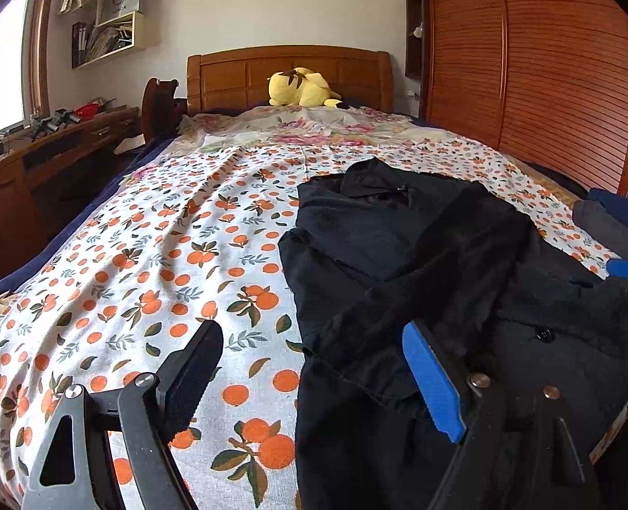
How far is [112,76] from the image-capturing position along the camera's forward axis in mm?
1283

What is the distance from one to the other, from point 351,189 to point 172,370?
18.79 inches

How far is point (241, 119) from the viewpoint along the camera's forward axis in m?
1.32

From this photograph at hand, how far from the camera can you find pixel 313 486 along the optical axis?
0.11m

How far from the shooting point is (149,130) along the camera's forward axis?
97.6 cm

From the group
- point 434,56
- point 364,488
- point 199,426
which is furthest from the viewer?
point 434,56

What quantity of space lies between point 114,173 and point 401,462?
1443mm

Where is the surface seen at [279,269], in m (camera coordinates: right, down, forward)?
(-0.041, 0.017, 0.325)

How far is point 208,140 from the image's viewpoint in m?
1.00

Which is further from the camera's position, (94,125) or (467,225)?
(94,125)

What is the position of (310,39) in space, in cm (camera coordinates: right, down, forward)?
(-2.2, -150.0, 148.6)

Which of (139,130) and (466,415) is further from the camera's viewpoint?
(139,130)

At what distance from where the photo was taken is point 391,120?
1.43 metres

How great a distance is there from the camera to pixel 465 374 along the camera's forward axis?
0.245 ft

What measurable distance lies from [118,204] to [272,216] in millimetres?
384

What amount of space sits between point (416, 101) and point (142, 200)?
204.6 cm

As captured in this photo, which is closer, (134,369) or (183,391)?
(183,391)

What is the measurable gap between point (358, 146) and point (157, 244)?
73.2 cm

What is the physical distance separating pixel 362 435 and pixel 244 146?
2.988 feet

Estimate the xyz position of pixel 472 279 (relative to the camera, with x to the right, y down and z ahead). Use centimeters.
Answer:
(16.9, 2.7, 26.1)

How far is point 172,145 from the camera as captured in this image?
3.217ft

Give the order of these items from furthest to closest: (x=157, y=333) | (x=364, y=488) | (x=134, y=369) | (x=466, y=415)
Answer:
(x=157, y=333)
(x=134, y=369)
(x=364, y=488)
(x=466, y=415)

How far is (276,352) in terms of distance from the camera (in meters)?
0.22
